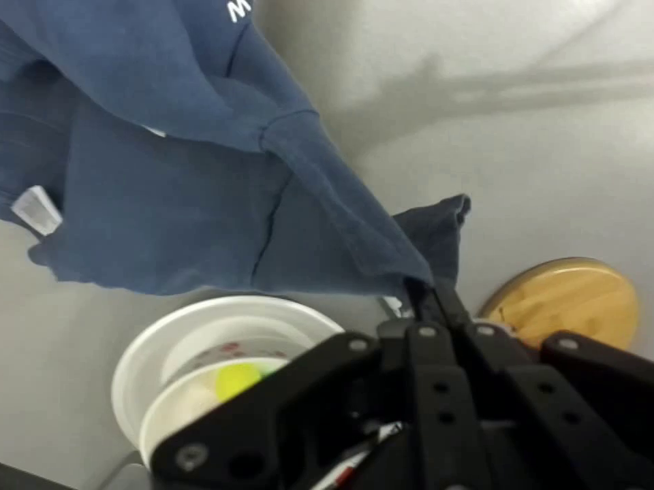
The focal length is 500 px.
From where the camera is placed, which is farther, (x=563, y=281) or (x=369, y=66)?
(x=563, y=281)

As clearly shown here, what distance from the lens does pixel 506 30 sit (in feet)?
1.162

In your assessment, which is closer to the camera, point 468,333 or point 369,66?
point 468,333

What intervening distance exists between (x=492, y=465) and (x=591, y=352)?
0.048 m

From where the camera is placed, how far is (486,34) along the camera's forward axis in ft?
1.161

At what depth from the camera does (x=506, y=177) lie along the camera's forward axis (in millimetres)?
411

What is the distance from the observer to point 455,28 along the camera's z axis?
1.147 ft

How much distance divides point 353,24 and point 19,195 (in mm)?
246

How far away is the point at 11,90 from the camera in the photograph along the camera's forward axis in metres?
0.294

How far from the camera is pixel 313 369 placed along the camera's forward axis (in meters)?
0.110

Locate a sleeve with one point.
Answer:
(344,197)

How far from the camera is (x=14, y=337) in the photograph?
425mm

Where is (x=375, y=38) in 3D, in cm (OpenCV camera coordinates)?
(3.3, -14.3, 34.6)

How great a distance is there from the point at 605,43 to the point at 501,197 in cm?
13.4

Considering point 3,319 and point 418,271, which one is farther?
point 3,319

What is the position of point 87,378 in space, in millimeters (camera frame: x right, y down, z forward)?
(-218, 122, 456)

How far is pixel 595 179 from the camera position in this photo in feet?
1.385

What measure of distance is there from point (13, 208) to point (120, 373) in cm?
17.6
